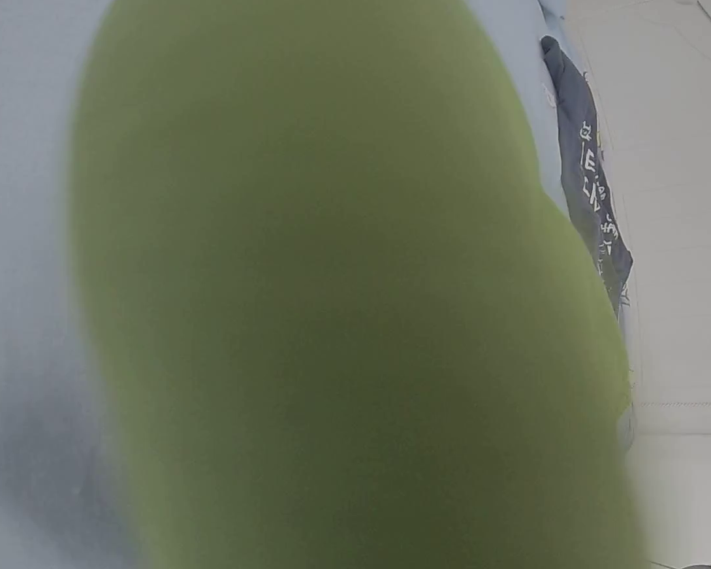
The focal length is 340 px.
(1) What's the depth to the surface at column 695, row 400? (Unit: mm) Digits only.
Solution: 476
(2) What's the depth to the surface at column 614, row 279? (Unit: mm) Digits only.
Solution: 484
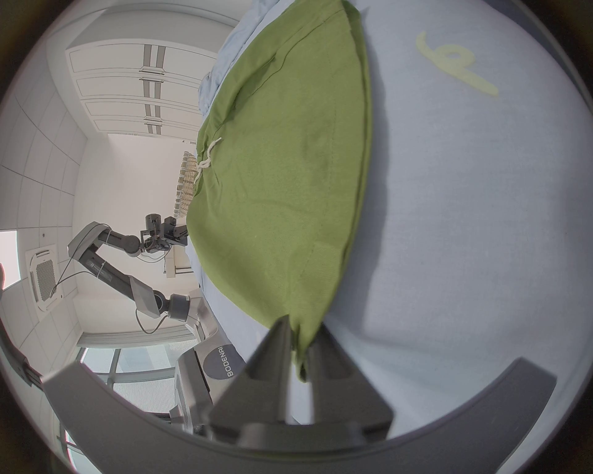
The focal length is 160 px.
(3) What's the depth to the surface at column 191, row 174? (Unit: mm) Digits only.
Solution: 487
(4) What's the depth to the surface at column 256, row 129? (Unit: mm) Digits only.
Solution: 137
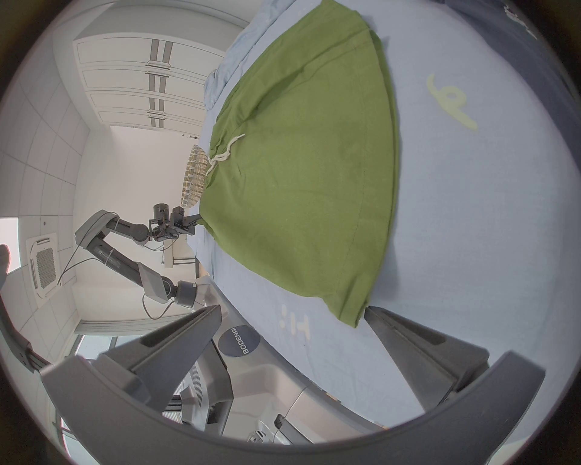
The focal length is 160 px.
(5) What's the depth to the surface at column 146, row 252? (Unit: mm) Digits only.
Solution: 2509
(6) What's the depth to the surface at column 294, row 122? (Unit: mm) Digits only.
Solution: 162
